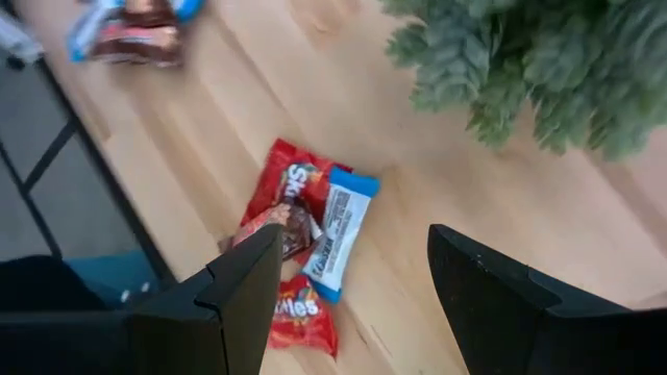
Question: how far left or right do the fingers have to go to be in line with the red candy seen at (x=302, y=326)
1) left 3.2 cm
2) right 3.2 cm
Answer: 1)

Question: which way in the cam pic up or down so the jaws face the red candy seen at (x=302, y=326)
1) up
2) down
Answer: 2)

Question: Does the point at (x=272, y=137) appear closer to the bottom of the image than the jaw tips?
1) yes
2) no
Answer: 2)

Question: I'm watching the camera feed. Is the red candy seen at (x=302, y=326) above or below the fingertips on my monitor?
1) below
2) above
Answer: 1)

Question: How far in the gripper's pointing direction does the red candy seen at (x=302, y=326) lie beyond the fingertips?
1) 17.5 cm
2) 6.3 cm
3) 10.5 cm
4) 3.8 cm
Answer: 3)

